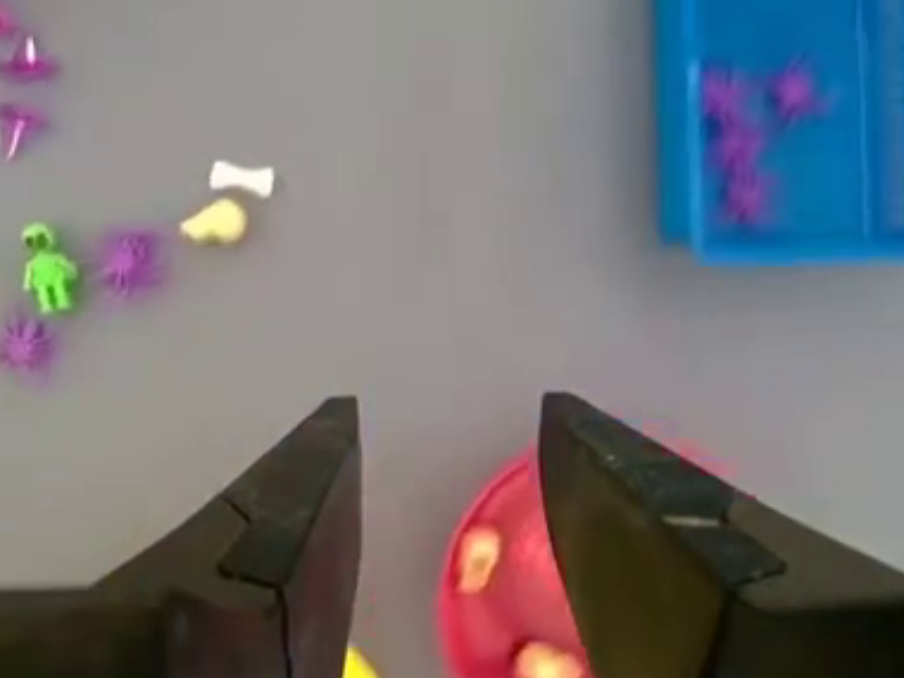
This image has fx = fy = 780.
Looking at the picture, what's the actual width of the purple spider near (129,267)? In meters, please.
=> 0.024 m
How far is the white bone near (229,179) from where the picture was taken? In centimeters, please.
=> 30.8 cm
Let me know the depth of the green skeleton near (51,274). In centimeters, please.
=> 29.8 cm
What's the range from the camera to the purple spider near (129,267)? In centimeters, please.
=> 30.1 cm
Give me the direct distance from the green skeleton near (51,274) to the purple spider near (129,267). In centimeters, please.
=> 3.0 cm
